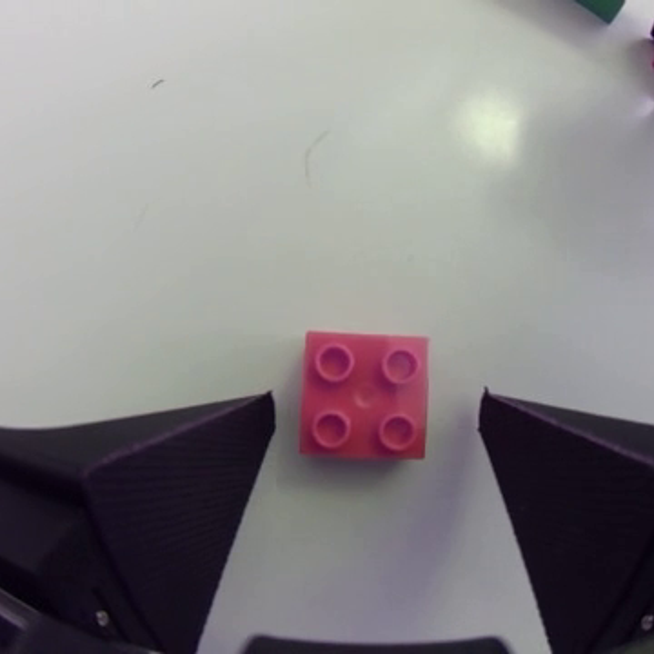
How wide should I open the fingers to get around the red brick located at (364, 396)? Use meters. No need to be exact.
roughly 0.03 meters
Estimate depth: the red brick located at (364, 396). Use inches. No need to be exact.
The depth is 4 inches.
